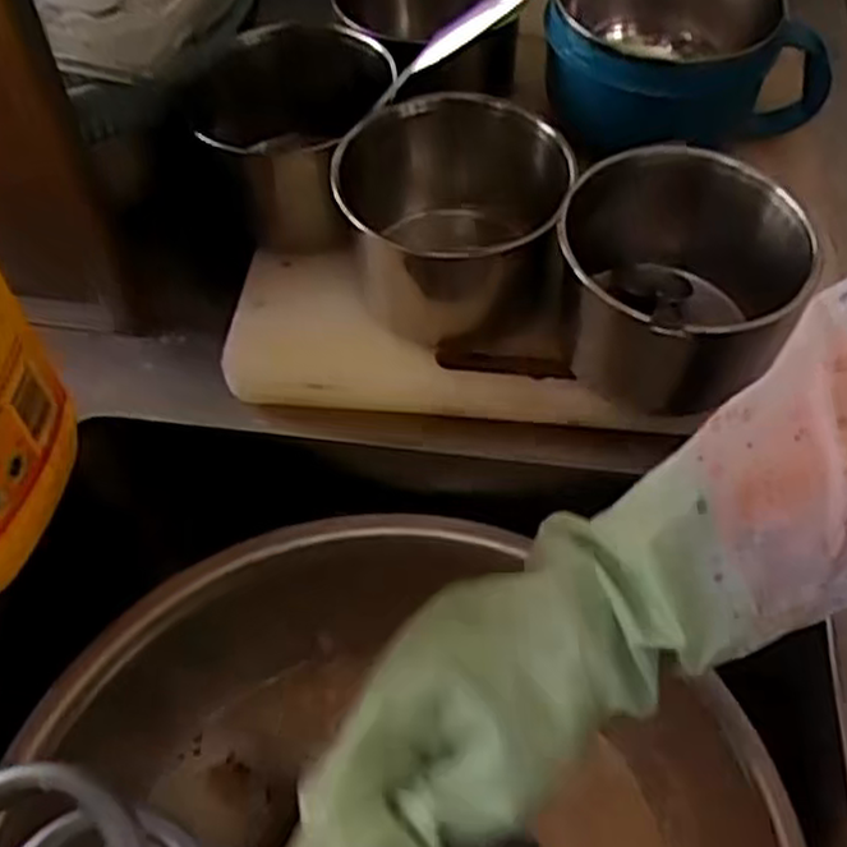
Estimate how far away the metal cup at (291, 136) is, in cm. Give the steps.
Opposite edges: (290, 22), (290, 253)
Real size ≈ 13.8 cm
Apparent size = 253 - 22 = 231 px
Focal length ≈ 930 px
Distance = focal length · real size / apparent size = 930 · 13.8 / 231 = 55.6 cm
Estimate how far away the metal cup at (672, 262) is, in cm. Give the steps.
Opposite edges: (684, 144), (684, 415)
Real size ≈ 14.1 cm
Apparent size = 415 - 144 = 271 px
Distance = focal length · real size / apparent size = 930 · 14.1 / 271 = 48.4 cm
